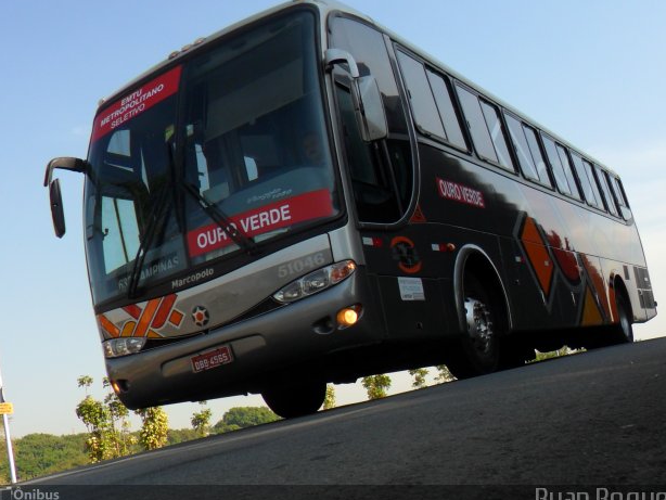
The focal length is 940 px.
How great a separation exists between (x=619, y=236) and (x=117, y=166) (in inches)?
492

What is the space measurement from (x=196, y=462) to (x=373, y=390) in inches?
1403

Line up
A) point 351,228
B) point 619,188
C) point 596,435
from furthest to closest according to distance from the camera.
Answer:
point 619,188 > point 351,228 > point 596,435

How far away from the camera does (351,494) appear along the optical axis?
3.36 metres

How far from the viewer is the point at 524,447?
376 cm

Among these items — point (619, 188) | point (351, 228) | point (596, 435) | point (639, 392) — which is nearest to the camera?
point (596, 435)

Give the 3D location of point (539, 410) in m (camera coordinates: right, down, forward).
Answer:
(1.04, 0.81, 4.72)

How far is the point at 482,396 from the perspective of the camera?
582 centimetres

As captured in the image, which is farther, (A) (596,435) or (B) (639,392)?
(B) (639,392)

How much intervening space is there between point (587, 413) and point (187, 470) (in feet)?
6.85

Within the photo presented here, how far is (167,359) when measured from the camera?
26.7 ft

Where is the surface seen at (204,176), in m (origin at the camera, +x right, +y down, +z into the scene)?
(-1.11, -0.64, 8.05)

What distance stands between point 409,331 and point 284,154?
72.0 inches

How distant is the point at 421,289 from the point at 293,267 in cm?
137

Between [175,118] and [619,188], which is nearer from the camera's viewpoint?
[175,118]

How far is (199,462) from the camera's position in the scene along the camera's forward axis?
5.24 meters

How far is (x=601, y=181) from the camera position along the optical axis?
18.8 metres

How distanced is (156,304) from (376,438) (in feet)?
13.1

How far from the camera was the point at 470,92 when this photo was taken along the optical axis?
11787 millimetres

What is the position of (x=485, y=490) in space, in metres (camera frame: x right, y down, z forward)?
(0.50, 0.79, 3.08)

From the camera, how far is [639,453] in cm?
331

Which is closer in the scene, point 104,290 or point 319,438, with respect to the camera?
point 319,438

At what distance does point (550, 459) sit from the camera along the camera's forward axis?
346 cm
